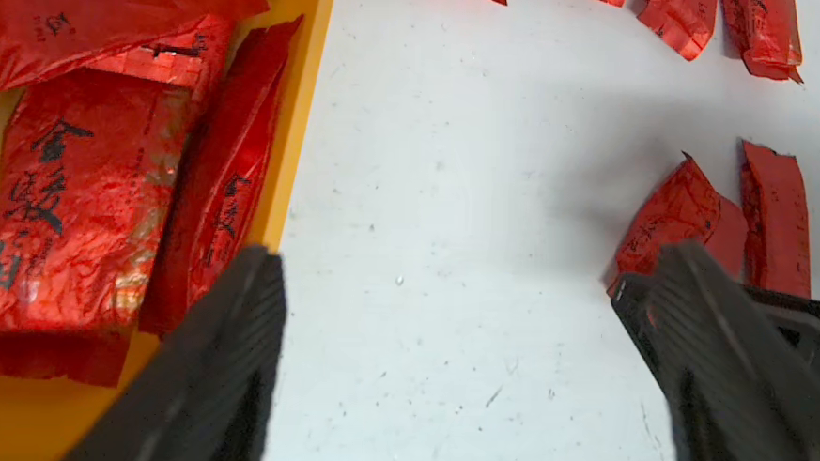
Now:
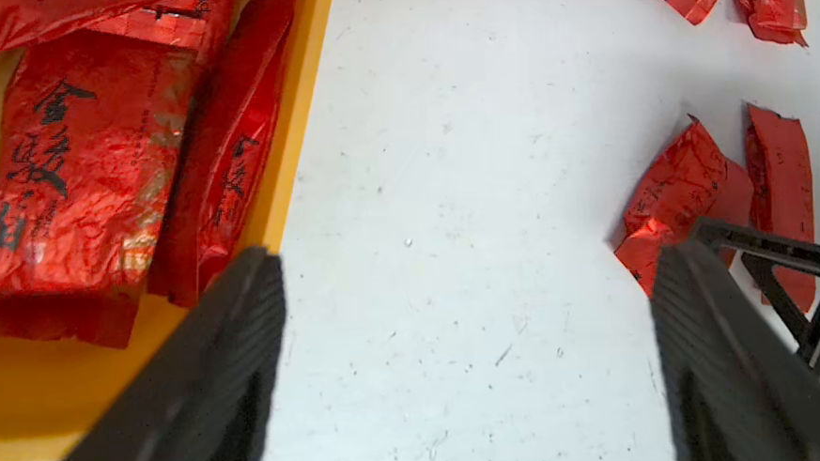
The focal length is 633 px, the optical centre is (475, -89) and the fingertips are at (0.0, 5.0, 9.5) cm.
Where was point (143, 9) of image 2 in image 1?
[141, 48]
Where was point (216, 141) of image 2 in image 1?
[209, 180]
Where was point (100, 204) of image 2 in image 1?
[94, 242]
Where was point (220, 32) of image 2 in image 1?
[216, 70]
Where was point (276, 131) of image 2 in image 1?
[269, 169]
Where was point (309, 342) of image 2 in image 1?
[299, 381]
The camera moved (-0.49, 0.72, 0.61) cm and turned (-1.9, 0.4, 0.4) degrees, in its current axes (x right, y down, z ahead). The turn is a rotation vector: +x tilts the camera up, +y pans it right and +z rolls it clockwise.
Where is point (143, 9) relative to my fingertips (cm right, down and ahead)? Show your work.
Match in image 1: (141, 48)
Lens distortion: small, but non-square pixels can throw off triangulation
Depth ≈ 22.7 cm
Right of the camera ≈ -11.9 cm
Down from the camera ≈ 3.3 cm
From the fingertips = (right, down, depth) - fingertips = (-11.9, 3.3, 22.7) - (0.0, 5.0, 9.5) = (-11.9, -1.7, 13.2) cm
Would the fingertips close on that exact spot? no
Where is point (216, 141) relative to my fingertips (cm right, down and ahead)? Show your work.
Match in image 1: (209, 180)
Lens distortion: small, but non-square pixels can throw off triangulation
Depth ≈ 20.6 cm
Right of the camera ≈ -8.4 cm
Down from the camera ≈ 7.0 cm
From the fingertips = (right, down, depth) - fingertips = (-8.4, 7.0, 20.6) - (0.0, 5.0, 9.5) = (-8.4, 2.0, 11.1) cm
Would the fingertips close on that exact spot? no
